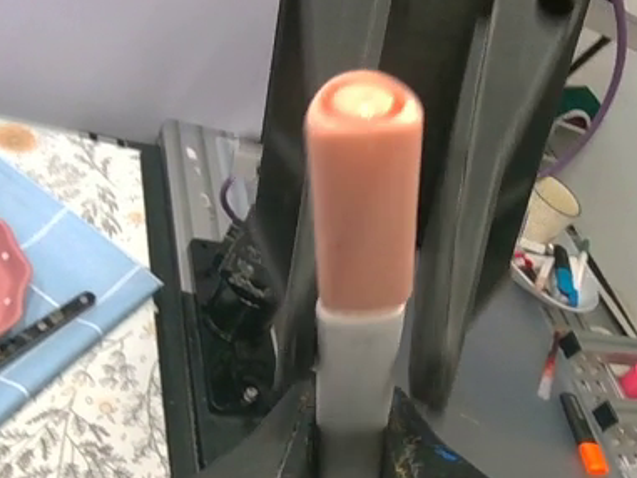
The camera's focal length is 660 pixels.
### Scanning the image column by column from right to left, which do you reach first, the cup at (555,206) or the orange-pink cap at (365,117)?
the cup

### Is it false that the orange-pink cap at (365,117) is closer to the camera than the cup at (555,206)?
no

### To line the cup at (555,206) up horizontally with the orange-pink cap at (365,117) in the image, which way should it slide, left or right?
left

